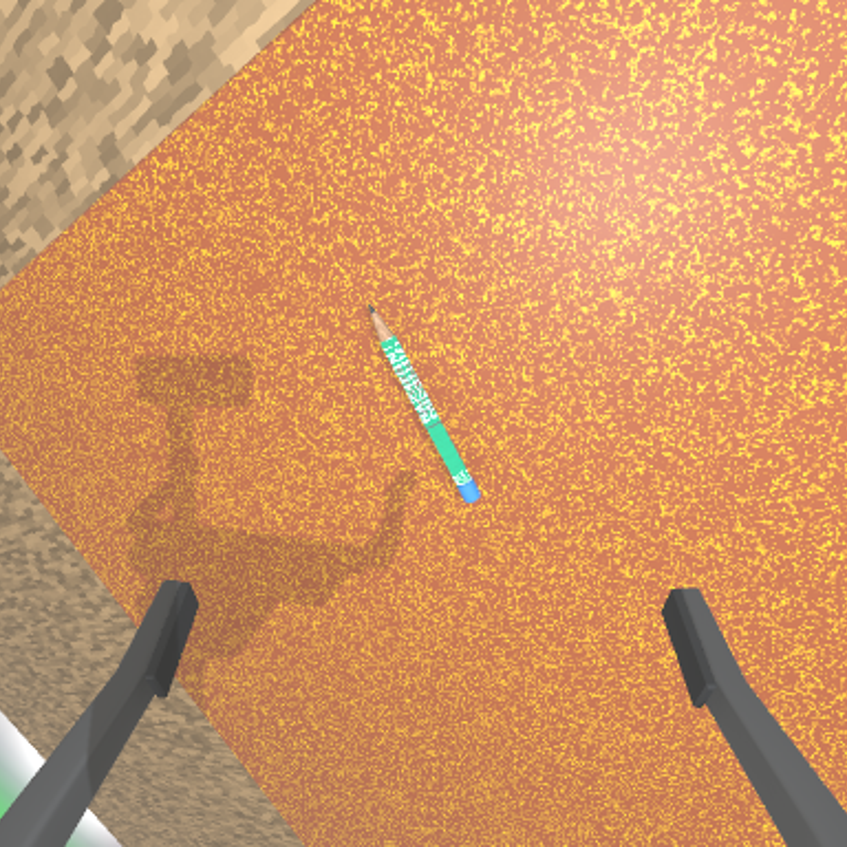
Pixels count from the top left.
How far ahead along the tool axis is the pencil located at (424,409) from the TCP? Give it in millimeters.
Roughly 157 millimeters.
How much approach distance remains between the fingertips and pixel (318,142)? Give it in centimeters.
About 20.6 centimeters along the axis.
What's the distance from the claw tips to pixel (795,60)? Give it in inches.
It's 7.9 inches.
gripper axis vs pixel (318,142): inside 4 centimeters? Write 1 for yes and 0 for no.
0
